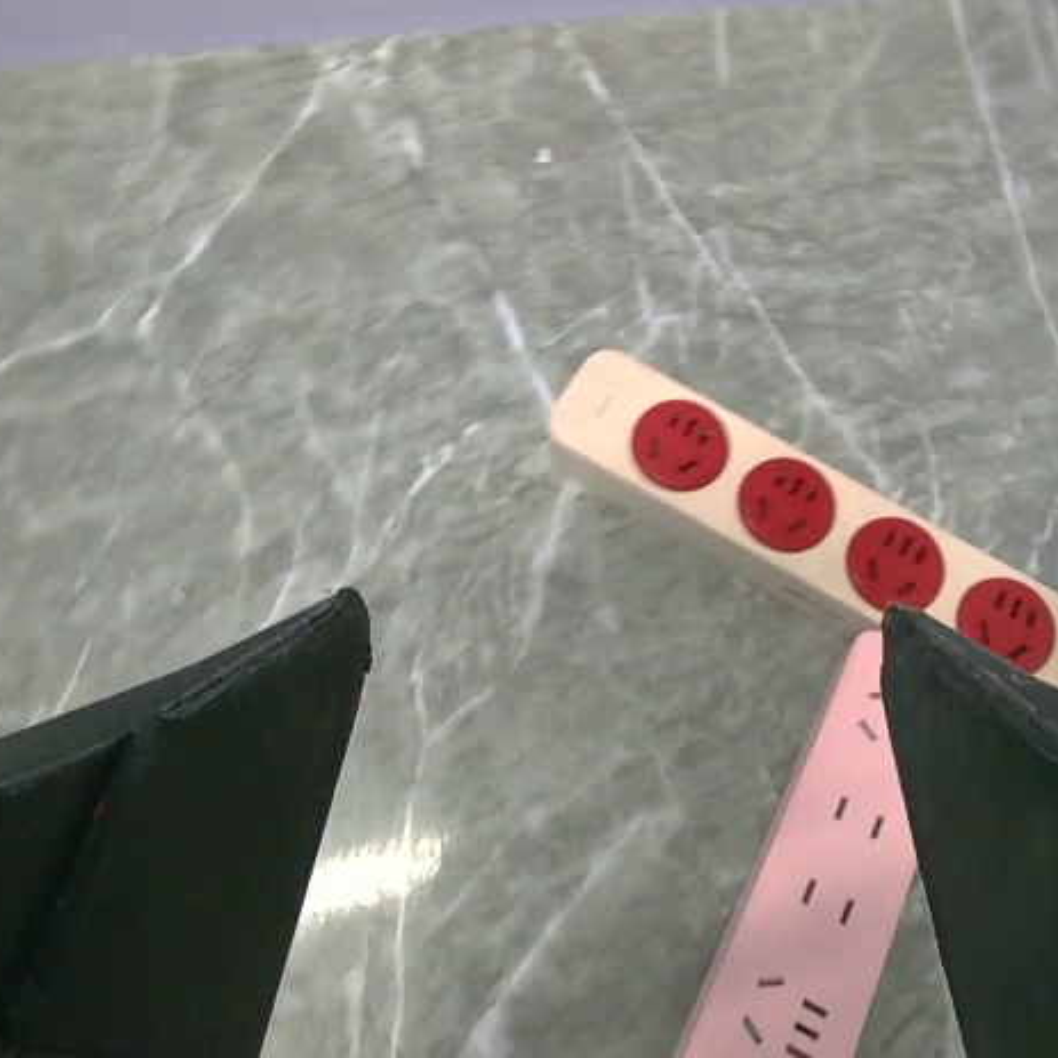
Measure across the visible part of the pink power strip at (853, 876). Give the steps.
Actual span: about 4.5 cm
Edges: (768, 840), (902, 897)
Apparent span = sqrt((902 - 768)^2 + (897 - 840)^2) = 146 px
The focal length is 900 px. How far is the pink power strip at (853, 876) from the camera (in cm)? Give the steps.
Distance = focal length * actual span / apparent span = 900 * 4.5 / 146 = 27.7 cm
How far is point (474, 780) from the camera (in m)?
0.302
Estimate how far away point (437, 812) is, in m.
0.296
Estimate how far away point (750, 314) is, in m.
0.403
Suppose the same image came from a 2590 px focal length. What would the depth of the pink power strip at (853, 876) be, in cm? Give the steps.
Distance = focal length * actual span / apparent span = 2590 * 4.5 / 146 = 79.8 cm
